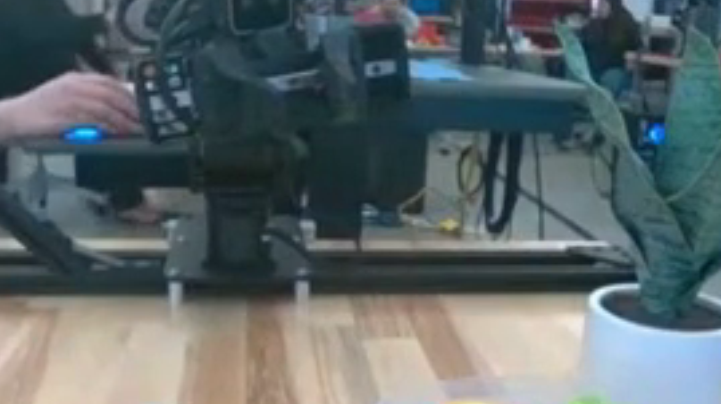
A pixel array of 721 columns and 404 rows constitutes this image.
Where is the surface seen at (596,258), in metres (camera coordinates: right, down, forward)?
(0.229, 0.056, 0.839)

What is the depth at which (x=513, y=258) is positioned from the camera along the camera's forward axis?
837 mm

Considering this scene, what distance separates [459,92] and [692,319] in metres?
0.692

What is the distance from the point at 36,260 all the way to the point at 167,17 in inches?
11.56

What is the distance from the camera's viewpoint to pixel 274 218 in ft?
2.530

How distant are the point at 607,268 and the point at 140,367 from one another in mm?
446

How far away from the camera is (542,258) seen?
84.0 centimetres

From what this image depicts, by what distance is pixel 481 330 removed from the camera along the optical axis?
2.248 ft

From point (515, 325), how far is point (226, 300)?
239mm

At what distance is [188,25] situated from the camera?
1.877 feet

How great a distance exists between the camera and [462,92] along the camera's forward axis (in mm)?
1180

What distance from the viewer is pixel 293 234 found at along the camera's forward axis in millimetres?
789

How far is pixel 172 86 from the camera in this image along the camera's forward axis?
57.7 centimetres

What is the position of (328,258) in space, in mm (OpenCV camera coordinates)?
(-29, 54, 811)

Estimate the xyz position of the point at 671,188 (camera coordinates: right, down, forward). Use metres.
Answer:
(0.179, -0.007, 0.498)

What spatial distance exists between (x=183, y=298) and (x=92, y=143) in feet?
1.430

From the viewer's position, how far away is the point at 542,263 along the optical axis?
83.4cm

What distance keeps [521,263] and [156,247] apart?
34.7cm
